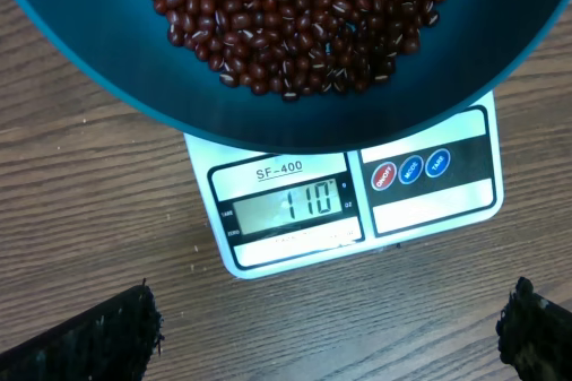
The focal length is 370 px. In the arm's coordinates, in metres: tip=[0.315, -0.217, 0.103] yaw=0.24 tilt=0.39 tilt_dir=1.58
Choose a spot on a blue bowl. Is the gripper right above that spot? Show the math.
Blue bowl: pixel (110, 70)
Spot straight below the gripper: (319, 230)
Gap right in the image ≈ -0.061 m
Gap up in the image ≈ 0.062 m
Image right, in the arm's axes = (cos(yaw), sin(yaw)) = (cos(0.24), sin(0.24)) = (0.971, 0.238)
Image up, in the arm's axes = (-sin(yaw), cos(yaw)) = (-0.238, 0.971)
Move = gap right × image right + gap up × image up = -0.061 × (0.971, 0.238) + 0.062 × (-0.238, 0.971) = (-0.074, 0.046) m
Target = tip + move = (0.315, -0.217) + (-0.074, 0.046) = (0.241, -0.171) m
Distance to move = √((-0.074)² + 0.046²) = 0.087 m
Lined up (within 0.02 m)? 0.087 ≥ 0.02, so no
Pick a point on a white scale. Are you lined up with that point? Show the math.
White scale: pixel (429, 205)
Spot straight below the gripper: (319, 230)
Gap right in the image ≈ 0.057 m
Gap up in the image ≈ 0.014 m
Image right, in the arm's axes = (cos(yaw), sin(yaw)) = (cos(0.24), sin(0.24)) = (0.971, 0.238)
Image up, in the arm's axes = (-sin(yaw), cos(yaw)) = (-0.238, 0.971)
Move = gap right × image right + gap up × image up = 0.057 × (0.971, 0.238) + 0.014 × (-0.238, 0.971) = (0.052, 0.027) m
Target = tip + move = (0.315, -0.217) + (0.052, 0.027) = (0.367, -0.190) m
Distance to move = √(0.052² + 0.027²) = 0.059 m
Lined up (within 0.02 m)? 0.059 ≥ 0.02, so no
